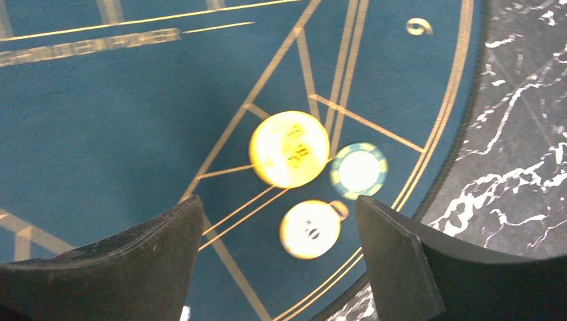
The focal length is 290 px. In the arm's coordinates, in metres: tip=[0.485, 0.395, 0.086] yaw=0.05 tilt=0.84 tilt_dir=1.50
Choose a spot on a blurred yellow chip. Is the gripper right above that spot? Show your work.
Blurred yellow chip: at (289, 149)
Where the gripper would land: (270, 188)
Offset right in the picture: about 0.012 m
Offset up in the picture: about 0.026 m
Picture right, in the arm's axes = (cos(yaw), sin(yaw)) = (cos(0.05), sin(0.05)) = (0.999, 0.050)
Picture up, in the arm's axes = (-sin(yaw), cos(yaw)) = (-0.050, 0.999)
Move = offset right * picture right + offset up * picture up = 0.012 * (0.999, 0.050) + 0.026 * (-0.050, 0.999) = (0.011, 0.027) m
New position = tip + move = (0.485, 0.395) + (0.011, 0.027) = (0.496, 0.422) m
Distance to move = sqrt(0.011^2 + 0.027^2) = 0.029 m
Lined up (within 0.02 m)? 0.029 >= 0.02, so no
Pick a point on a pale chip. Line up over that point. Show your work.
Pale chip: at (311, 229)
Where the gripper would land: (270, 188)
Offset right in the picture: about 0.029 m
Offset up in the picture: about -0.029 m
Picture right, in the arm's axes = (cos(yaw), sin(yaw)) = (cos(0.05), sin(0.05)) = (0.999, 0.050)
Picture up, in the arm's axes = (-sin(yaw), cos(yaw)) = (-0.050, 0.999)
Move = offset right * picture right + offset up * picture up = 0.029 * (0.999, 0.050) + (-0.029) * (-0.050, 0.999) = (0.030, -0.028) m
New position = tip + move = (0.485, 0.395) + (0.030, -0.028) = (0.515, 0.367) m
Distance to move = sqrt(0.030^2 + (-0.028)^2) = 0.041 m
Already lined up (within 0.02 m)? 0.041 >= 0.02, so no
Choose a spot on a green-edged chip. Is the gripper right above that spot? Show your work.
Green-edged chip: at (358, 170)
Where the gripper would land: (270, 188)
Offset right in the picture: about 0.063 m
Offset up in the picture: about 0.011 m
Picture right, in the arm's axes = (cos(yaw), sin(yaw)) = (cos(0.05), sin(0.05)) = (0.999, 0.050)
Picture up, in the arm's axes = (-sin(yaw), cos(yaw)) = (-0.050, 0.999)
Move = offset right * picture right + offset up * picture up = 0.063 * (0.999, 0.050) + 0.011 * (-0.050, 0.999) = (0.062, 0.014) m
New position = tip + move = (0.485, 0.395) + (0.062, 0.014) = (0.547, 0.409) m
Distance to move = sqrt(0.062^2 + 0.014^2) = 0.064 m
Lined up (within 0.02 m)? 0.064 >= 0.02, so no
